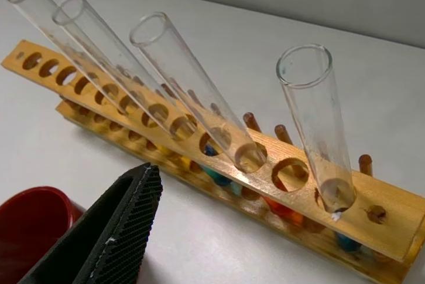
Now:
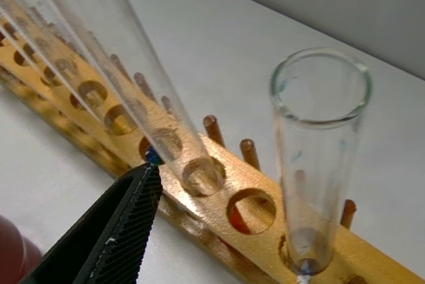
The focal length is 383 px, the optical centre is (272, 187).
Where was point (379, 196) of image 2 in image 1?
[400, 155]
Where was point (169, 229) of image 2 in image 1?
[231, 212]
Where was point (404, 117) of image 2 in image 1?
[414, 84]
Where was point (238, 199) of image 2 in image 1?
[279, 169]
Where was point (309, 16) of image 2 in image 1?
[317, 16]
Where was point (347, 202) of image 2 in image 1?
[363, 156]
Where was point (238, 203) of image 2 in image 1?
[279, 175]
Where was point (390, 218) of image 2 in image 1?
[413, 171]
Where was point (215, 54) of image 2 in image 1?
[243, 66]
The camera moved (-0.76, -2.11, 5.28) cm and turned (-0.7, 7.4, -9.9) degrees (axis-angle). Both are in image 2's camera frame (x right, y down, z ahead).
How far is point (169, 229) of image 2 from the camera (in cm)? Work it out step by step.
Match in image 1: (231, 212)
Lens distortion: small
With the camera's turn undone = (231, 212) rotated by (0.7, -7.4, 9.9) degrees = (177, 196)
Parallax in y = 196 - 229 = -33 px
Pixels from centre = 196 - 187 = 9 px
Depth = (focal length * move down - pixels from centre * move ahead) / parallax = (383 * (-2.11) - 9 * 5.28) / (-33) = (-808.13 - 47.52) / (-33) = -855.65 / (-33) = 25.9 cm
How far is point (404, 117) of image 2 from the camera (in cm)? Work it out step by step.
Match in image 1: (414, 84)
Lens distortion: small
With the camera's turn undone = (414, 84) rotated by (0.7, -7.4, 9.9) degrees = (376, 104)
Parallax in x = 376 - 404 = -28 px
Pixels from centre = 376 - 272 = 104 px
Depth = (focal length * move right - pixels from centre * move ahead) / parallax = (383 * (-0.76) - 104 * 5.28) / (-28) = (-291.08 - 549.12) / (-28) = -840.2 / (-28) = 30.0 cm
